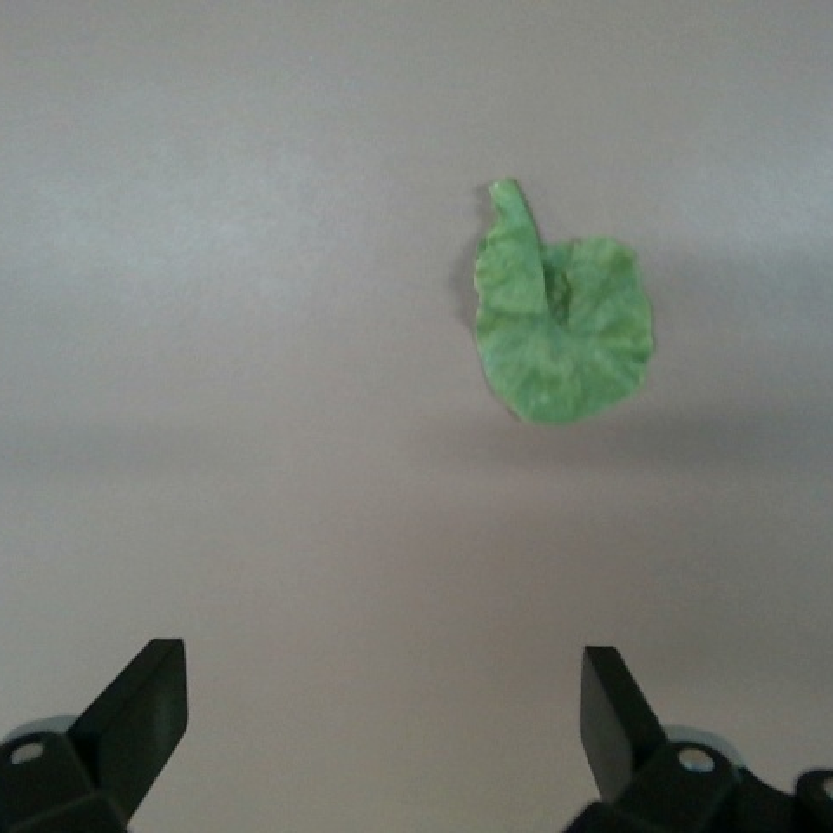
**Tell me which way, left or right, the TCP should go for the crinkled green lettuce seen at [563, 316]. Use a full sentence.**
For alignment with the crinkled green lettuce seen at [563, 316], the direction of travel is right.

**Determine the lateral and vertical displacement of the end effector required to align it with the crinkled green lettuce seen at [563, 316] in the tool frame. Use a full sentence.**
In the gripper's own frame, pointing the fingers straight at the crinkled green lettuce seen at [563, 316] calls for a shift of 9.2 centimeters right and 10.5 centimeters up.

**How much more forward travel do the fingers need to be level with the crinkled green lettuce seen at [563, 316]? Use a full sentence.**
In the pointing direction, the distance still to close between the jaws and the crinkled green lettuce seen at [563, 316] is 25.3 centimeters.

